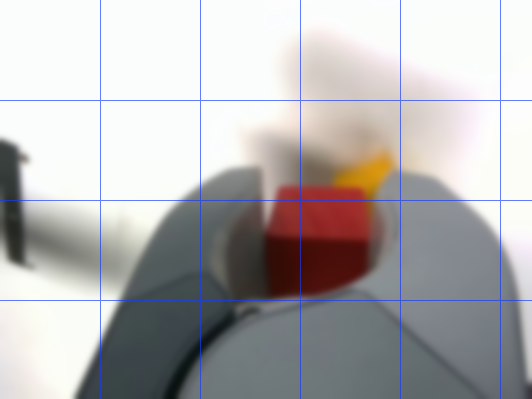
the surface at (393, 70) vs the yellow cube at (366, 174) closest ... surface at (393, 70)
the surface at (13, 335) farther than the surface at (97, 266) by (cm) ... 10
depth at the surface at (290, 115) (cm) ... 21
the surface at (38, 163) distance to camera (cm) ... 26
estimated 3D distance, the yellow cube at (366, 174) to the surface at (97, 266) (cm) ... 27
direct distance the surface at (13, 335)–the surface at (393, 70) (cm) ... 52
